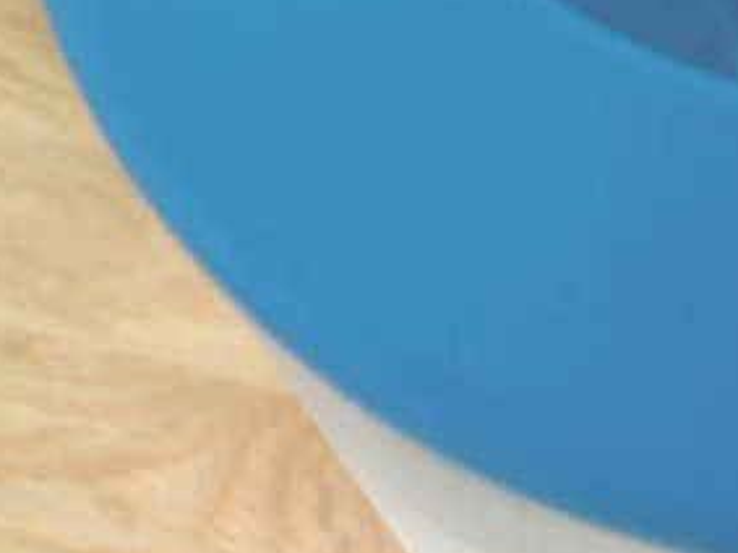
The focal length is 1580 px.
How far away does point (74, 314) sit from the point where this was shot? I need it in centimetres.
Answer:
36.7
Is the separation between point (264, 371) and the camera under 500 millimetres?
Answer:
Yep.
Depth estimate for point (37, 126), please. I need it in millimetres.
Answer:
377
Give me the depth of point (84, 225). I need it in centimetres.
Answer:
37.1
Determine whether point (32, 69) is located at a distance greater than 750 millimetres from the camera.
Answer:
Nope.
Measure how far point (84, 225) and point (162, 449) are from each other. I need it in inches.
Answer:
2.2
